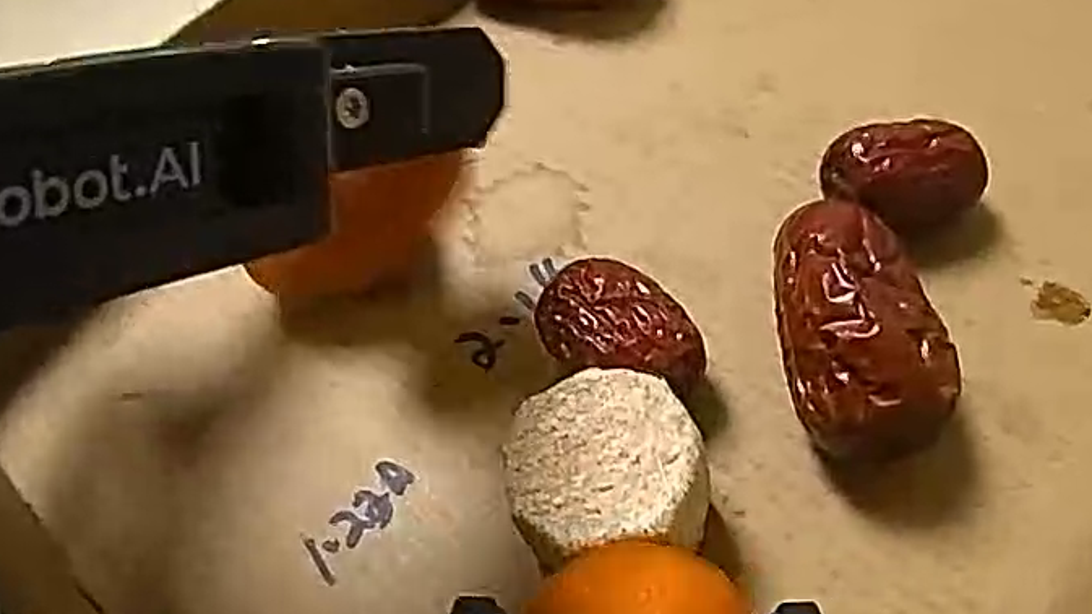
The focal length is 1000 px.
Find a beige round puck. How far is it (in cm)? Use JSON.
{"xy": [606, 468], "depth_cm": 13.7}
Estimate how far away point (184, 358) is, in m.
0.186
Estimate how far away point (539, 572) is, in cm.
15.3
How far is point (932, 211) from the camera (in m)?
0.180
